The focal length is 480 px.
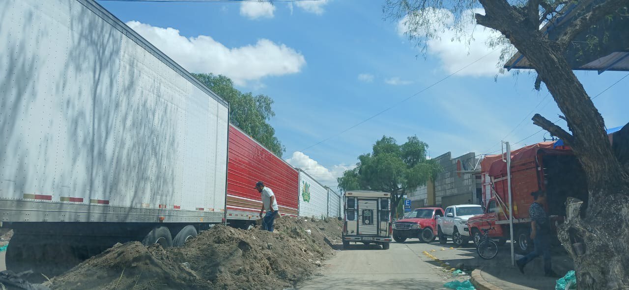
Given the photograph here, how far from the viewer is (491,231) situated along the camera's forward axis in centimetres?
1502

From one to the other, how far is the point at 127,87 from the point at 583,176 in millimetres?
10654

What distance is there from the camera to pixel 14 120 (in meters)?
4.91

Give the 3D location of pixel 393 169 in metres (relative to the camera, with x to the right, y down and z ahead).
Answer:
(8.02, 2.50, 48.59)

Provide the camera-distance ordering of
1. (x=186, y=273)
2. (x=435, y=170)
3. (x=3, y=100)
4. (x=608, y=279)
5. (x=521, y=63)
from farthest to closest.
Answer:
(x=435, y=170)
(x=521, y=63)
(x=186, y=273)
(x=608, y=279)
(x=3, y=100)

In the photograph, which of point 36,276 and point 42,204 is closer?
point 42,204

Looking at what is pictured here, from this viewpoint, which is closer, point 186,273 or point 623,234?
point 623,234

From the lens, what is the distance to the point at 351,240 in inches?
755

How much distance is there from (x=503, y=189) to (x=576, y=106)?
737cm

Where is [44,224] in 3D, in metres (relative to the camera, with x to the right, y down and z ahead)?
(-3.62, 1.07, 6.41)

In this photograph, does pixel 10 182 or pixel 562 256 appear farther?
pixel 562 256

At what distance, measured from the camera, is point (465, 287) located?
8422 mm

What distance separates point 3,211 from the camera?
15.8ft

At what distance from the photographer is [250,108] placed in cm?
4191

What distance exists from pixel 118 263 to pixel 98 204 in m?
0.94

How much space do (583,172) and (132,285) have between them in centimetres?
1060

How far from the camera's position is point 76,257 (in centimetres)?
770

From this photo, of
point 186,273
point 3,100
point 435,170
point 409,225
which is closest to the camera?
point 3,100

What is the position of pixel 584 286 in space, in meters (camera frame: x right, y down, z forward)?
(3.42, 1.80, 6.07)

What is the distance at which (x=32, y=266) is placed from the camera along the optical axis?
7.27 metres

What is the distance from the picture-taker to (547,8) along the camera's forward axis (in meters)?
8.77

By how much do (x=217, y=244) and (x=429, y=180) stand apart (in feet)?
144

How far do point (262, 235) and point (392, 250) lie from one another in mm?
8058
